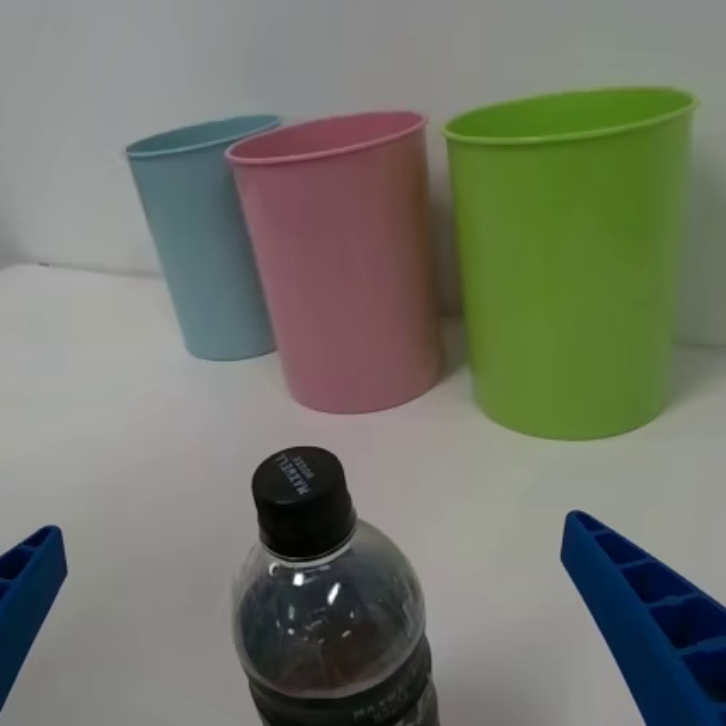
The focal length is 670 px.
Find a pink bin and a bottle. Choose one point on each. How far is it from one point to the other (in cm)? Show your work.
Pink bin: pixel (353, 258), depth ≈ 51.4 cm
Bottle: pixel (339, 684), depth ≈ 21.2 cm
Difference across the image ≈ 17.8 cm
Depth difference = 51.4 − 21.2 = 30.2 cm
Distance = √(difference across the image² + depth difference²) = √(17.8² + 30.2²) = 35.1 cm
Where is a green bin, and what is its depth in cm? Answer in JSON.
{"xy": [576, 258], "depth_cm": 42.7}
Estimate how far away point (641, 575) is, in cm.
11.8
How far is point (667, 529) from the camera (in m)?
0.400
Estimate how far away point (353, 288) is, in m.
0.526
